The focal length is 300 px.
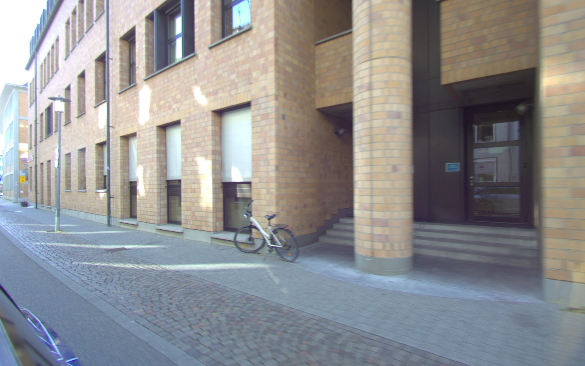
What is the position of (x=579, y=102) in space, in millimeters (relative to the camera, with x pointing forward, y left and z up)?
(3617, -3470, 923)

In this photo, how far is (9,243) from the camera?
885 cm

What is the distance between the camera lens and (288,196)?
695cm

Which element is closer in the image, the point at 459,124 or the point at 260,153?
the point at 260,153

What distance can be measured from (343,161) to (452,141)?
2.88 m

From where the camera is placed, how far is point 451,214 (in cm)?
792

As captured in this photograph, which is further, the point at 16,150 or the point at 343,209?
the point at 16,150

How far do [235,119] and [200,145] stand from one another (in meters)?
1.25

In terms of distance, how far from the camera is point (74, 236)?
10.4m

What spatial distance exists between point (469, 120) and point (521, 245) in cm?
350

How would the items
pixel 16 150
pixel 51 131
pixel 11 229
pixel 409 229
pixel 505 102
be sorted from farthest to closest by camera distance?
1. pixel 16 150
2. pixel 51 131
3. pixel 11 229
4. pixel 505 102
5. pixel 409 229

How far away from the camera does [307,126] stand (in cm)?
757

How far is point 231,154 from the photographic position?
7920 mm

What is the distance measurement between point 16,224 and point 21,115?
1263 inches

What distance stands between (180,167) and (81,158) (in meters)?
10.5

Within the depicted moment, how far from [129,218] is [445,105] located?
1170cm

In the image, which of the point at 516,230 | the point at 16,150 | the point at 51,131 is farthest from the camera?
the point at 16,150

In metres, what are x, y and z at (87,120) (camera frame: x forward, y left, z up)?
(14.66, 9.68, 2.90)

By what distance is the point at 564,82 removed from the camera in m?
3.72

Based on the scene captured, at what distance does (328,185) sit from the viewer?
8359 millimetres

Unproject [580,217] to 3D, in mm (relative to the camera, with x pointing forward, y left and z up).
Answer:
(3606, -3472, -403)

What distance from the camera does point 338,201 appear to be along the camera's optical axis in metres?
8.75

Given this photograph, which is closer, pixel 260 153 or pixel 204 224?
pixel 260 153
